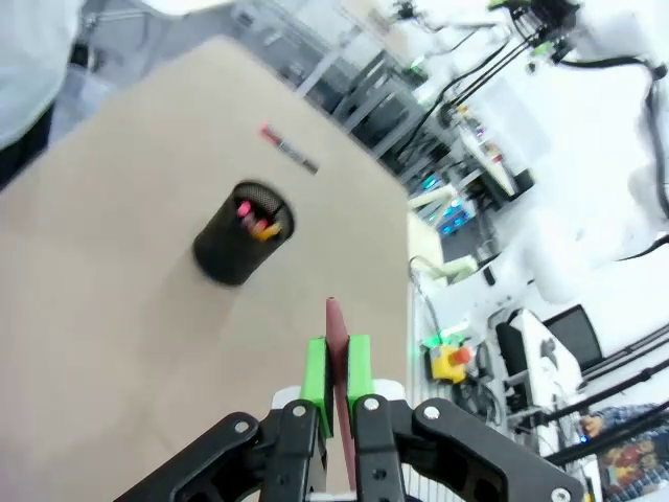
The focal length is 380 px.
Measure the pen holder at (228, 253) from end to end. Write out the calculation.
True size ≈ 12.2 cm
Edge pixels: (204, 270), (278, 195)
Size in the image = √((278 - 204)² + (270 - 195)²) = 105 px
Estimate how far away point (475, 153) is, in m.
2.30
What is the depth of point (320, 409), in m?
0.11
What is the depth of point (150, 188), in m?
0.43
